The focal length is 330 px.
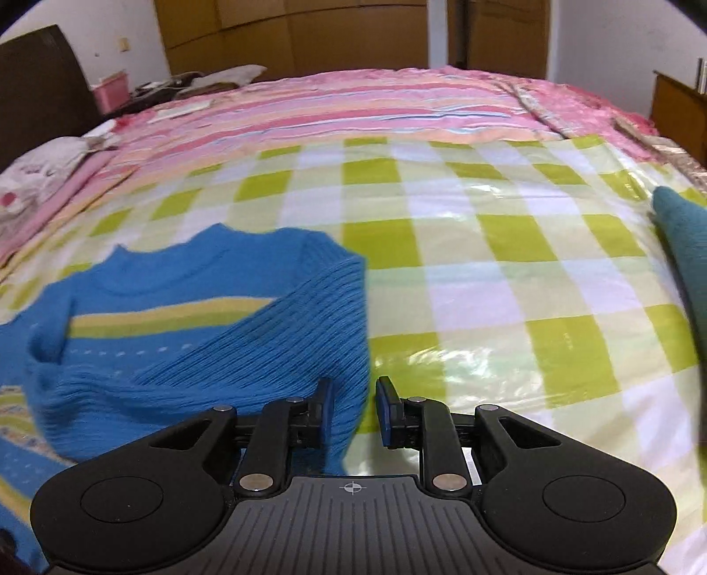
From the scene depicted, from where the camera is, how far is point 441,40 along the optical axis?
1715 millimetres

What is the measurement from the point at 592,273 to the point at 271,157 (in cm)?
37.5

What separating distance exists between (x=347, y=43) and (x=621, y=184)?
1.916 metres

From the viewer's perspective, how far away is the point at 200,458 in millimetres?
60

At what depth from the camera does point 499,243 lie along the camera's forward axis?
0.232 meters

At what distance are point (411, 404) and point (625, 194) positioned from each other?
1.290 feet

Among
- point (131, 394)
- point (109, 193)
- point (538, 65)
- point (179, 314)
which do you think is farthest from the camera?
point (538, 65)

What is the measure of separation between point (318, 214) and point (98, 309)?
20.5 centimetres

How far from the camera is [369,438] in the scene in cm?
14.3

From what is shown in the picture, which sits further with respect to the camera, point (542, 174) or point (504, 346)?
point (542, 174)

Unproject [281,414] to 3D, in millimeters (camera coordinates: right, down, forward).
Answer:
(-20, 30, 86)

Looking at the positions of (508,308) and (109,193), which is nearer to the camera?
(508,308)

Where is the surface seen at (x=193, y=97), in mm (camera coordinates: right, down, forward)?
(-576, -743, 907)

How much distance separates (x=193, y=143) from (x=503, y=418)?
0.650 m

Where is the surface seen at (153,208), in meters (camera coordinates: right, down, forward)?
(-0.243, -0.119, 0.336)

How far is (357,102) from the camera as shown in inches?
21.57

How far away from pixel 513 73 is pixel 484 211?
269.4 centimetres

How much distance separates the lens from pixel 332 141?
391 mm

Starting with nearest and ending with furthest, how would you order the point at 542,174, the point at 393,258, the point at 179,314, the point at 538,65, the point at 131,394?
the point at 131,394
the point at 179,314
the point at 393,258
the point at 542,174
the point at 538,65

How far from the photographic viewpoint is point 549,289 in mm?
198

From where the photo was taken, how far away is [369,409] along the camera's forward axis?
0.496 feet

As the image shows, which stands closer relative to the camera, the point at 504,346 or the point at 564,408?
the point at 564,408

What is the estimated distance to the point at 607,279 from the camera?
198mm
